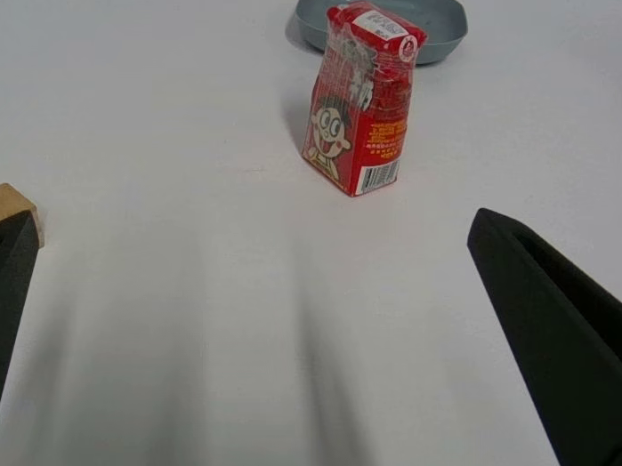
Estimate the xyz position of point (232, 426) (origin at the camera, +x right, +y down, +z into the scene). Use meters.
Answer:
(-0.029, 0.071, 0.206)

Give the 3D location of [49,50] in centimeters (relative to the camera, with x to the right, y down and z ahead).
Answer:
(-20.6, -14.5, 43.0)

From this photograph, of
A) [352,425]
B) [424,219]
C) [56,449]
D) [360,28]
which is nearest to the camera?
[56,449]

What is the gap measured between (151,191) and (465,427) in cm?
19.3

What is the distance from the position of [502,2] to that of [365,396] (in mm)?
507

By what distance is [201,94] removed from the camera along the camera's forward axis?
397 millimetres

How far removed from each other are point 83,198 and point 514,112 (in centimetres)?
29.7

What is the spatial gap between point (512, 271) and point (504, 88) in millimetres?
371

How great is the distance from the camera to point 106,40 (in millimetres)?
455

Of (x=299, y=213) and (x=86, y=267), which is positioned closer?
(x=86, y=267)

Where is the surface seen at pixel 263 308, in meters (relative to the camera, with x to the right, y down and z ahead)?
(-0.022, 0.033, 0.253)

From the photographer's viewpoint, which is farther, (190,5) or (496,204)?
(190,5)

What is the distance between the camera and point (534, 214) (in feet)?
1.093

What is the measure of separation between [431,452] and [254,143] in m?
0.213

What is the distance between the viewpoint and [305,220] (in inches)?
11.99

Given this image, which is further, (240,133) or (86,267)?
(240,133)

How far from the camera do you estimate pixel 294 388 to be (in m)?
0.223

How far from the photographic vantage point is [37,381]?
20.6 centimetres

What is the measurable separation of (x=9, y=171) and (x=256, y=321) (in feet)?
0.578

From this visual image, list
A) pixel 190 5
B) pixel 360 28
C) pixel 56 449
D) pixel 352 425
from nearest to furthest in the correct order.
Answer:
pixel 56 449
pixel 352 425
pixel 360 28
pixel 190 5

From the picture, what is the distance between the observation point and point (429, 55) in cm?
45.6

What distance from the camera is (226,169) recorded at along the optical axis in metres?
0.331

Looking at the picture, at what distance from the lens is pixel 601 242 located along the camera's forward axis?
32.0 centimetres
